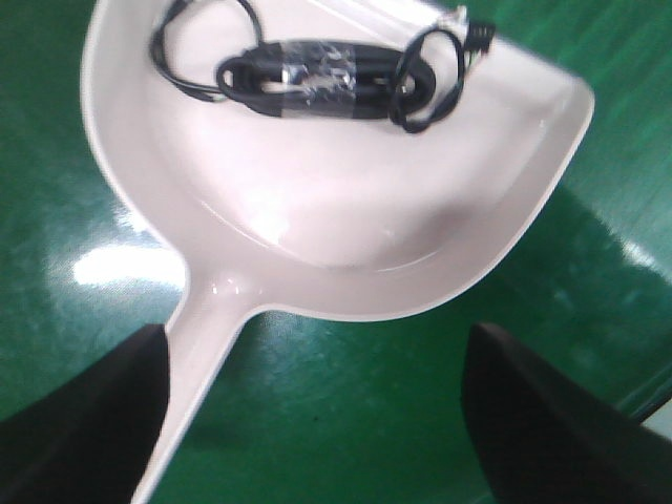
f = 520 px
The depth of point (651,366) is 28 cm.
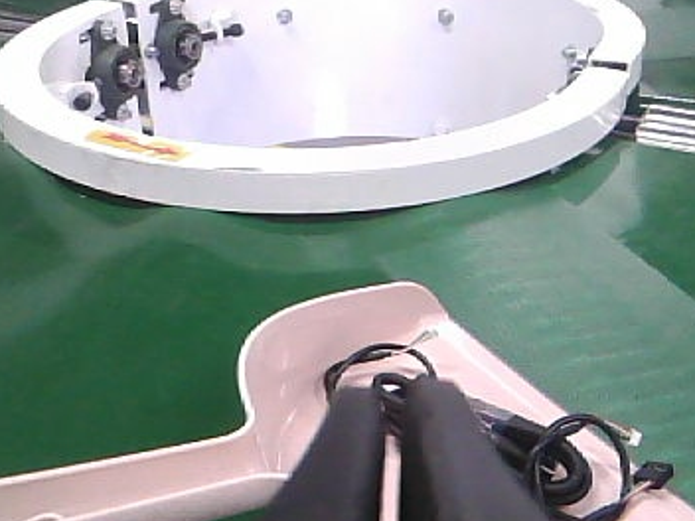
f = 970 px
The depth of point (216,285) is 60 cm.
